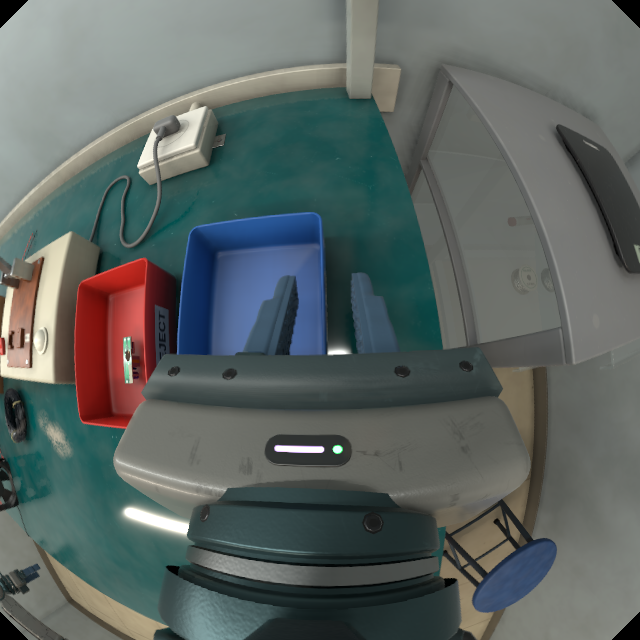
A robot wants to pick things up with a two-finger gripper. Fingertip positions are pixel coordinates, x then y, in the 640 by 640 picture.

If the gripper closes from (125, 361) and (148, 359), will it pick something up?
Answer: Yes

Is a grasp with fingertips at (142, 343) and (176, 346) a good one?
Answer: No

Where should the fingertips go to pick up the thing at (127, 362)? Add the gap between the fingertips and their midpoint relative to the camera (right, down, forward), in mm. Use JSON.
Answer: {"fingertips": [[121, 362], [151, 346]], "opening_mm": 46, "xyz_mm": [-183, 34, 213]}

